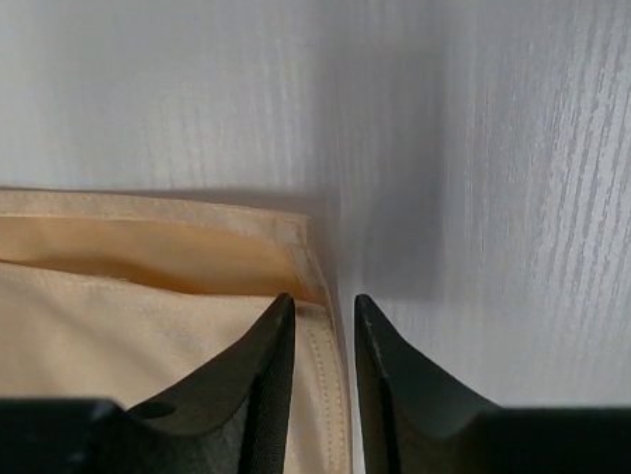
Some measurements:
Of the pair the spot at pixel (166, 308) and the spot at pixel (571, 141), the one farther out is the spot at pixel (166, 308).
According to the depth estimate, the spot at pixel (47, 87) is 16 cm from the camera.
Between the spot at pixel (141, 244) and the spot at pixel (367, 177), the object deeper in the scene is the spot at pixel (141, 244).
